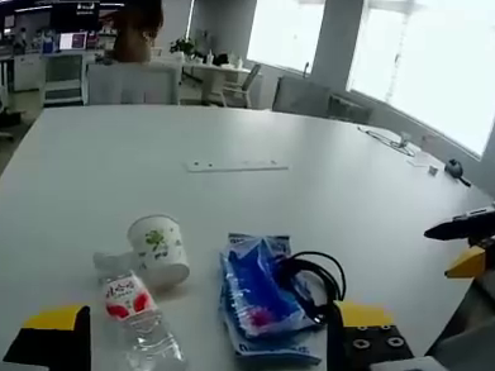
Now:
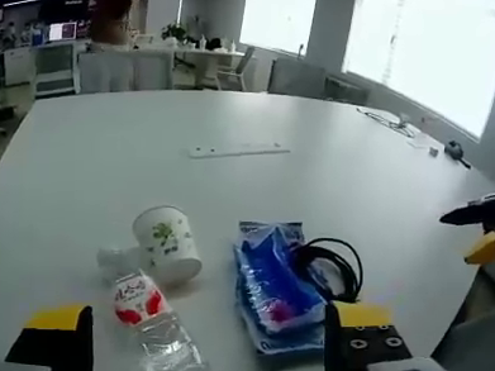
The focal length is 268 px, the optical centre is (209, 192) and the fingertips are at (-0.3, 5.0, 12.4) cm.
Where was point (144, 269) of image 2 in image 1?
[135, 270]
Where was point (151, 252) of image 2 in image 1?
[143, 257]
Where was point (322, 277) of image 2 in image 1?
[305, 289]
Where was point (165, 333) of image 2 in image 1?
[149, 328]
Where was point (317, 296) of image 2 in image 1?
[295, 305]
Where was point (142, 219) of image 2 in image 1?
[136, 226]
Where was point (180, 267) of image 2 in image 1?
[169, 272]
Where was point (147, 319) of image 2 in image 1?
[134, 315]
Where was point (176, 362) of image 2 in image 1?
[157, 356]
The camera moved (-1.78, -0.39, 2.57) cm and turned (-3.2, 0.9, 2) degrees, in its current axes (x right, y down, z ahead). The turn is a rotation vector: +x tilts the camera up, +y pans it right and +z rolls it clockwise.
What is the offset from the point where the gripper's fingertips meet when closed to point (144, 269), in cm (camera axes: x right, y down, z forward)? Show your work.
In image 1: (135, 270)
Lens distortion: too large to triangulate
Estimated depth ≈ 27.8 cm
Right of the camera ≈ -7.0 cm
Down from the camera ≈ 8.4 cm
From the fingertips = (right, down, depth) − fingertips = (-7.0, 8.4, 27.8) − (-0.3, 5.0, 12.4) = (-6.7, 3.4, 15.4) cm
Would the fingertips close on that exact spot? no
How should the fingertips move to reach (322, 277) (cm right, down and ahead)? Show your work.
In image 1: (305, 289)
Lens distortion: too large to triangulate
Estimated depth ≈ 33.0 cm
Right of the camera ≈ 15.5 cm
Down from the camera ≈ 11.8 cm
From the fingertips = (right, down, depth) − fingertips = (15.5, 11.8, 33.0) − (-0.3, 5.0, 12.4) = (15.8, 6.8, 20.6) cm
Would the fingertips close on that exact spot? no
